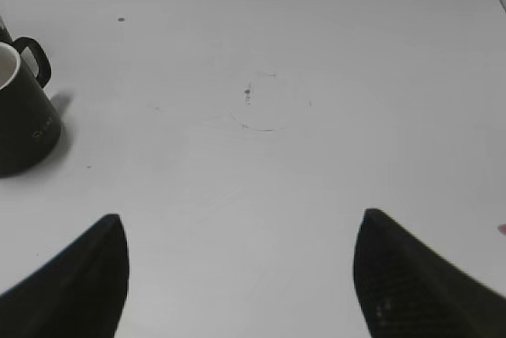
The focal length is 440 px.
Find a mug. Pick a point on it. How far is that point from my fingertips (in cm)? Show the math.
Where the fingertips would meet: at (244, 248), depth ≈ 12.1 cm
Mug: at (9, 123), depth ≈ 36.1 cm
Ahead = object depth - fingertip depth = 36.1 - 12.1 = 24.0 cm
Right of the fingertips ≈ -19.3 cm
Down from the fingertips ≈ -5.2 cm
Straight-line distance = √(ahead² + right² + down²) = √(24.0² + (-19.3)² + (-5.2)²) = 31.2 cm
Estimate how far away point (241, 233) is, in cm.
36.4
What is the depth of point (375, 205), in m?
0.379
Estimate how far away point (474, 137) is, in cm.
42.4
